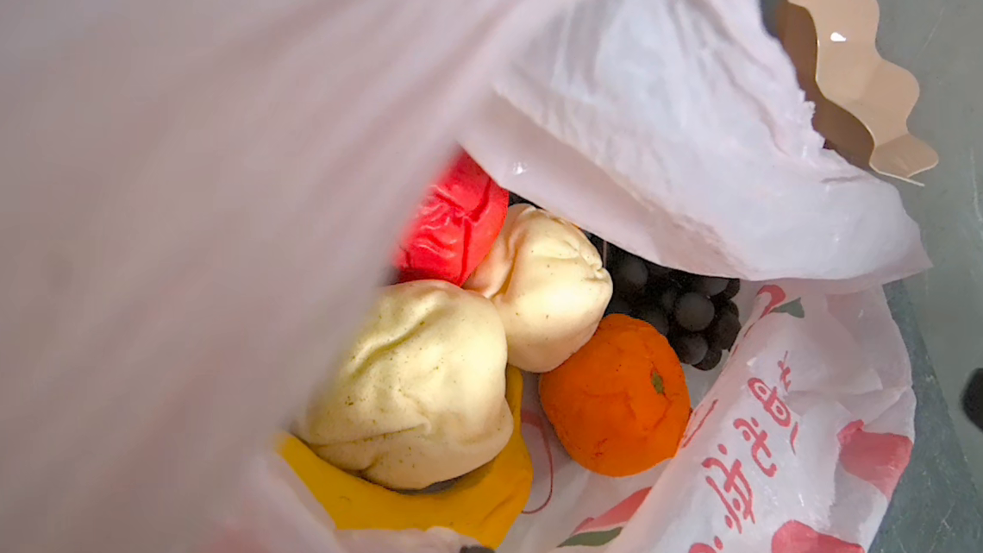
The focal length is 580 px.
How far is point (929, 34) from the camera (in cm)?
66.1
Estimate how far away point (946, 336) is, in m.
0.647
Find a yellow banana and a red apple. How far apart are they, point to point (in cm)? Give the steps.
Yellow banana: at (421, 505), depth ≈ 18.3 cm
Red apple: at (453, 219), depth ≈ 20.6 cm
Offset across the image ≈ 8.7 cm
Depth offset = 20.6 − 18.3 = 2.3 cm
Distance = √(offset across the image² + depth offset²) = √(8.7² + 2.3²) = 9.0 cm
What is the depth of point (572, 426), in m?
0.232
